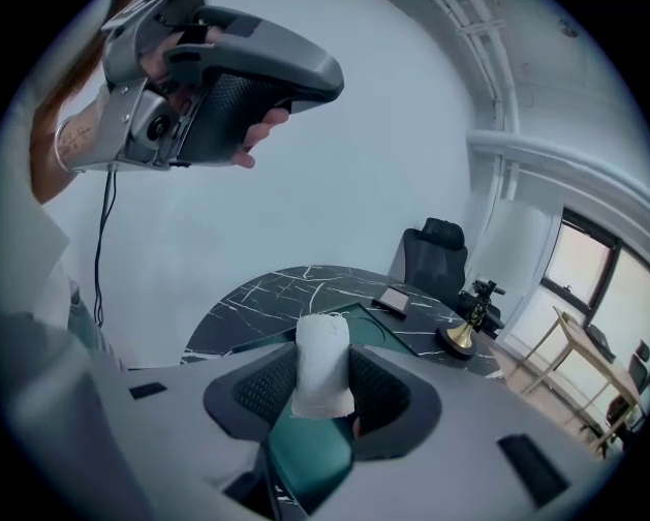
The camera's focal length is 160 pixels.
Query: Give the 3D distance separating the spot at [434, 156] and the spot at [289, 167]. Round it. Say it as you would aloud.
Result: One hundred nine centimetres
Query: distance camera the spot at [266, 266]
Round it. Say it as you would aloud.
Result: Sixty-seven centimetres
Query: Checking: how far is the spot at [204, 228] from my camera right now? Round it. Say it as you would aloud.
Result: Forty-eight centimetres
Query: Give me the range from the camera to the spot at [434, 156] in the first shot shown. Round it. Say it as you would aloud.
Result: Eighty-nine centimetres
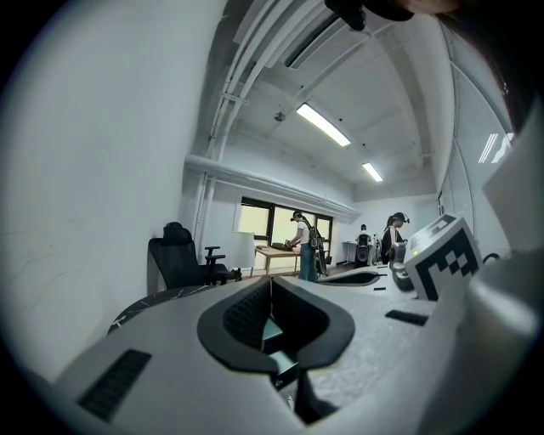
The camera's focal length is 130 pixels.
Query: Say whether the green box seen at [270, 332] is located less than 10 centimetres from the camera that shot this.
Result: Nope
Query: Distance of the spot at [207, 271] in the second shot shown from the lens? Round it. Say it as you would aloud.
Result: One hundred sixty-one centimetres
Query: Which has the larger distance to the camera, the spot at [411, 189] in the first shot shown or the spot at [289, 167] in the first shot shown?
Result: The spot at [411, 189] in the first shot shown
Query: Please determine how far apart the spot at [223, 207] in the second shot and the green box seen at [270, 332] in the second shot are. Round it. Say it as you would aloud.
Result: Two hundred thirty-four centimetres
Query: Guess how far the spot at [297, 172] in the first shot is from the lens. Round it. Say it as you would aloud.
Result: Fifty-seven centimetres
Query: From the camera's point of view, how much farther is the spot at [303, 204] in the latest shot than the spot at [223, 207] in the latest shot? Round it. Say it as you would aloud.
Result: One hundred twenty-two centimetres
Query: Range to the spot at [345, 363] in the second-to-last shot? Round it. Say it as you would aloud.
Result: Ten centimetres
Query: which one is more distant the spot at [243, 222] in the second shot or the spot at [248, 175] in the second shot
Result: The spot at [243, 222] in the second shot
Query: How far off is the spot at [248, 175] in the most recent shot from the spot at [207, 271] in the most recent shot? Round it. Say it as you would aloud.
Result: One hundred sixty-six centimetres
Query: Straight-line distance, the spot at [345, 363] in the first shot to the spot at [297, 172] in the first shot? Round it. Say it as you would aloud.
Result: Sixty-five centimetres
